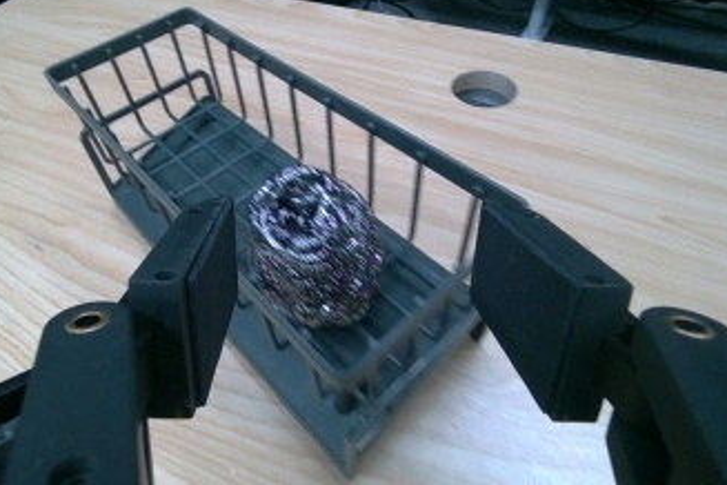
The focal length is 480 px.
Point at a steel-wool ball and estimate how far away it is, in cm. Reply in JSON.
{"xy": [314, 243], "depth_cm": 16.6}
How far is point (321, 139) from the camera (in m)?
0.355
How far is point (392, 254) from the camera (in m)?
0.233
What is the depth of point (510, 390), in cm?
22.4
